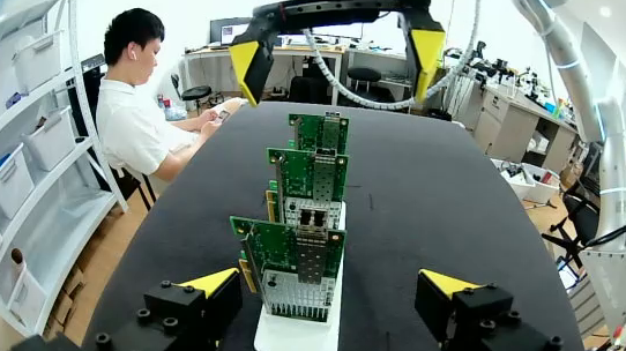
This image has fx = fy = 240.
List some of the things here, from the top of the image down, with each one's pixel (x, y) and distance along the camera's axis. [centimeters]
- computer monitor: [355, 30], 233.8 cm
- computer monitor: [230, 32], 223.5 cm
- black stool: [358, 75], 217.6 cm
- black office chair: [194, 94], 199.3 cm
- green circuit board: [329, 131], 24.8 cm
- green circuit board: [320, 174], 19.1 cm
- white plastic bin: [521, 185], 147.2 cm
- green circuit board: [273, 246], 13.8 cm

